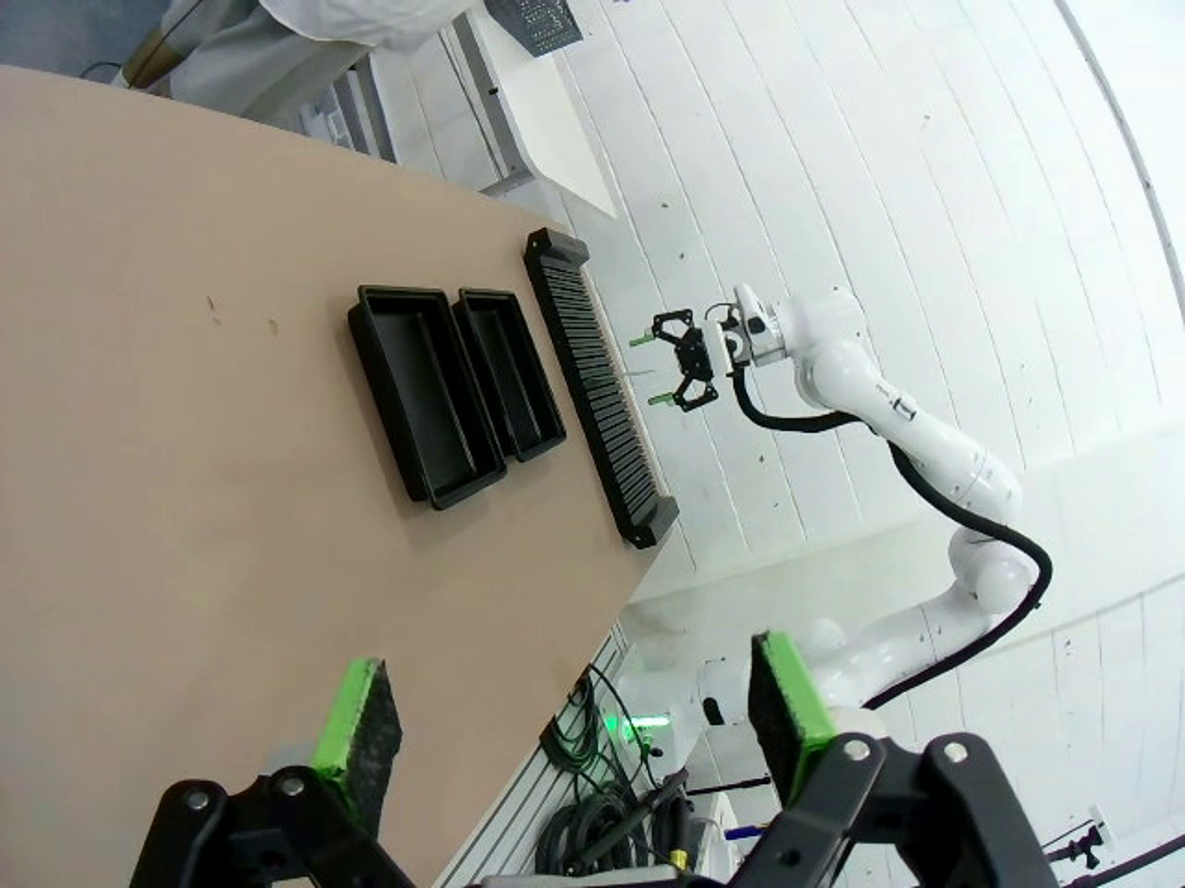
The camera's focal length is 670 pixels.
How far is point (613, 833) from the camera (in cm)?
84.1
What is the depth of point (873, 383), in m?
0.857
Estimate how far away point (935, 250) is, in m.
1.779
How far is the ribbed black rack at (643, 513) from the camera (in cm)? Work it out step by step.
Actual span ≈ 47.5 cm
Edge pixels: (545, 228), (656, 542)
Span in the image = √((656 − 545)² + (542 − 228)²) = 333 px
Depth = focal length × actual span ÷ span in the image = 670 × 47.5 ÷ 333 = 95.6 cm
